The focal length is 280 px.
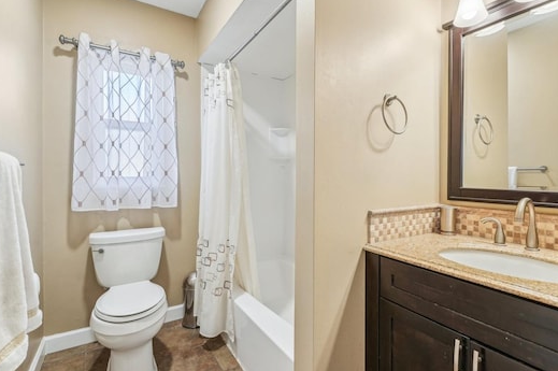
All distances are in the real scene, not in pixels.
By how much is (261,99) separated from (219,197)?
3.71 feet

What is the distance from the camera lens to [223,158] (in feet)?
6.25

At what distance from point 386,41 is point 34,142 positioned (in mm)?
2079

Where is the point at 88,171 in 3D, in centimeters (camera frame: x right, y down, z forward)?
(-130, -10, 199)

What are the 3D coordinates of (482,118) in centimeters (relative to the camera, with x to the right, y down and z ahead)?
(98, -32, 127)

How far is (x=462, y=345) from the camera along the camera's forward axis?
2.68 ft

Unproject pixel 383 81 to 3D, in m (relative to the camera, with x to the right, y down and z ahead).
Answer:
(0.46, -0.46, 1.18)

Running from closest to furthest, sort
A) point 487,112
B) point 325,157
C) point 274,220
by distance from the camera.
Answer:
point 325,157, point 487,112, point 274,220

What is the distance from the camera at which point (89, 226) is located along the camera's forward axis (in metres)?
2.11

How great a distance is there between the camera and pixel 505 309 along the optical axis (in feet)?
2.35

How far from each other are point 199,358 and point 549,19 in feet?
8.36

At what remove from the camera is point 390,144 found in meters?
1.22

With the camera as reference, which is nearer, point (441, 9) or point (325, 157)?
point (325, 157)

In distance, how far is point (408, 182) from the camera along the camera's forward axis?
4.22 feet

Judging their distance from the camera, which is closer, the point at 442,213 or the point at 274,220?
the point at 442,213

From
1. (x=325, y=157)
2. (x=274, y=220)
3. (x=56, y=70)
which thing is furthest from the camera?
(x=274, y=220)

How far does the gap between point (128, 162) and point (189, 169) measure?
47 cm

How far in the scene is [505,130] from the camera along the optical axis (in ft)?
3.94

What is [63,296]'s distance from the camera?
2.09 meters

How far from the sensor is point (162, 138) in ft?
7.23

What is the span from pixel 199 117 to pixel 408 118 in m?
1.76

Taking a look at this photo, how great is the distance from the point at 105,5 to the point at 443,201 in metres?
2.65
